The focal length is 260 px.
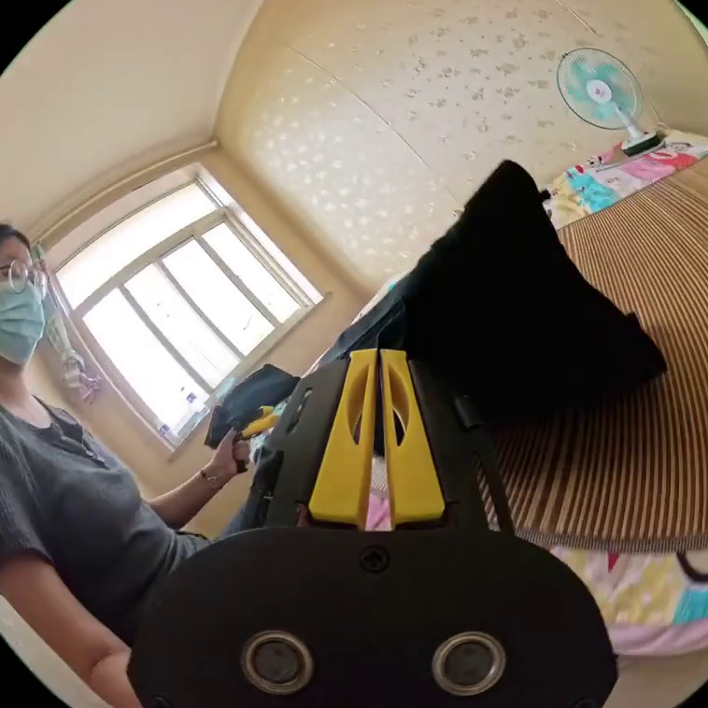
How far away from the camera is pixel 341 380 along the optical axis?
99 mm

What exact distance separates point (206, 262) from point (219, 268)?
0.12 meters

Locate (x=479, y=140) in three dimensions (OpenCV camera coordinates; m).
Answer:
(0.629, -1.114, 0.990)

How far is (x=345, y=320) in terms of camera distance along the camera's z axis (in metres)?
2.25

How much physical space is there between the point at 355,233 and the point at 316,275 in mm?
512

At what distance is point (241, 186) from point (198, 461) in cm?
235.5

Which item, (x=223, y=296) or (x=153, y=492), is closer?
(x=153, y=492)

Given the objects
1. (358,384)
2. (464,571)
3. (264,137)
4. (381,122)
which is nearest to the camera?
(464,571)

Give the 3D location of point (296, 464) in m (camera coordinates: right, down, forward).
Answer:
(-0.017, 0.031, 0.070)

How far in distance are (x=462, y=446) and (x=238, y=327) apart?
2.18m

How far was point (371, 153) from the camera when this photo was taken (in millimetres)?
1383

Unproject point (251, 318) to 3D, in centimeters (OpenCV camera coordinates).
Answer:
(-85.0, -29.8, 207.4)

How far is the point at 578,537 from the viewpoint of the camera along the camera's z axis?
0.12 m

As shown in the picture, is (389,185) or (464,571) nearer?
(464,571)

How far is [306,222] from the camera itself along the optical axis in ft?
6.90

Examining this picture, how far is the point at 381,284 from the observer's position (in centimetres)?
212.5

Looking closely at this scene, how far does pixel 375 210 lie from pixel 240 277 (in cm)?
125.9

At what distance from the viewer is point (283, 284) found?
2253 mm

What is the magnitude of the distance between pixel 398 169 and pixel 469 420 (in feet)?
5.73

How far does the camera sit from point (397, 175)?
55.10 inches

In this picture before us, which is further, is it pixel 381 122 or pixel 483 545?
pixel 381 122

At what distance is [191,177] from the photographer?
6.605 feet

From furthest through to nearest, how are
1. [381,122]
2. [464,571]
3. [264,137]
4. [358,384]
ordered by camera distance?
[264,137]
[381,122]
[358,384]
[464,571]
